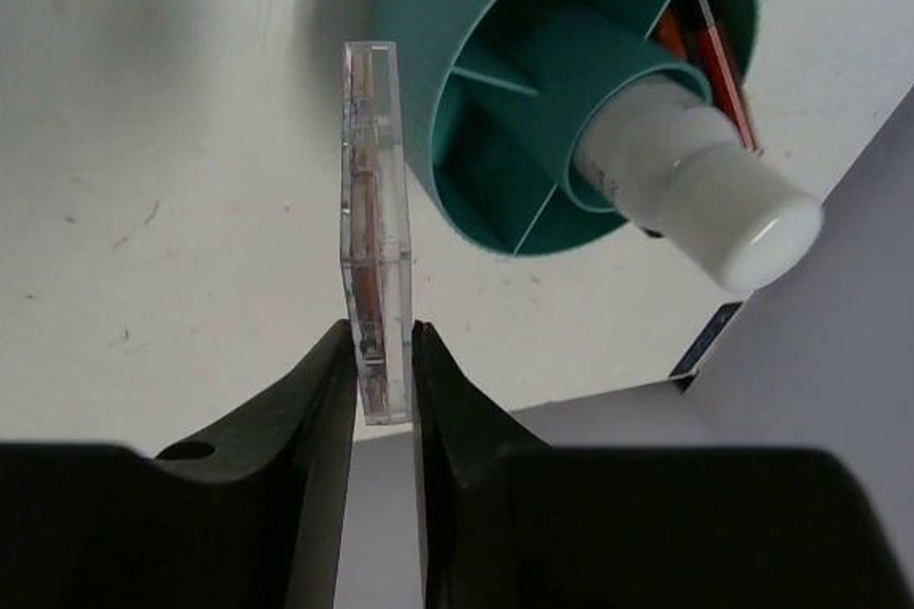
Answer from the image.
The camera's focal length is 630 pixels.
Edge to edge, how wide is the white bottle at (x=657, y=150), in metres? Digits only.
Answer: 0.037
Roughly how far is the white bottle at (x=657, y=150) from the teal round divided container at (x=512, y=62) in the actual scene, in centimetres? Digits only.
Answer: 7.4
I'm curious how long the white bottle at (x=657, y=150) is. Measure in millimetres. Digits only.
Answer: 76
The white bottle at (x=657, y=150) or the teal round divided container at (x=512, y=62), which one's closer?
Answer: white bottle
